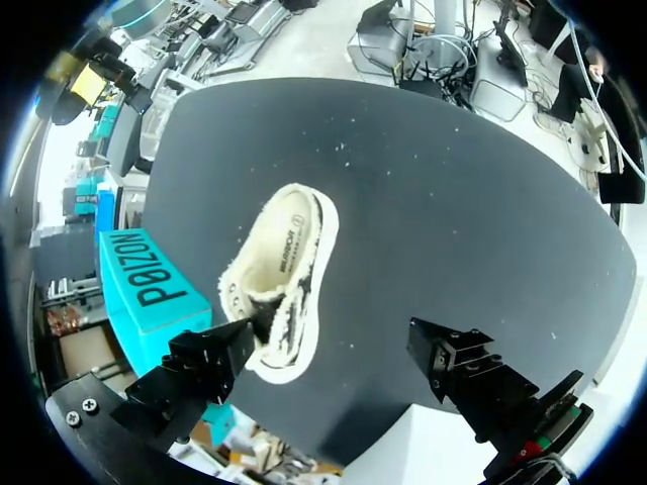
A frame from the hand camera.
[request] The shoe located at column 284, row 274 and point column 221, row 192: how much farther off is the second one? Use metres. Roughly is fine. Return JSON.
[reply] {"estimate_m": 0.06}
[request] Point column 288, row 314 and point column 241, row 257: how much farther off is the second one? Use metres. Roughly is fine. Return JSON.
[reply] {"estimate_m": 0.03}
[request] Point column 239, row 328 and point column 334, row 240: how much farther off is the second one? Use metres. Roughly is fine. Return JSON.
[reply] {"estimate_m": 0.16}
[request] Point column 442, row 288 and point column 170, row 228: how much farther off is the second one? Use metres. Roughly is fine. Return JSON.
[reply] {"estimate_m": 0.17}
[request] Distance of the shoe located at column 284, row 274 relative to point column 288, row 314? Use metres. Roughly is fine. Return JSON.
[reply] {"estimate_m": 0.08}
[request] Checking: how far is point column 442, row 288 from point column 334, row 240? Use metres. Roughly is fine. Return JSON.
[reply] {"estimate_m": 0.13}
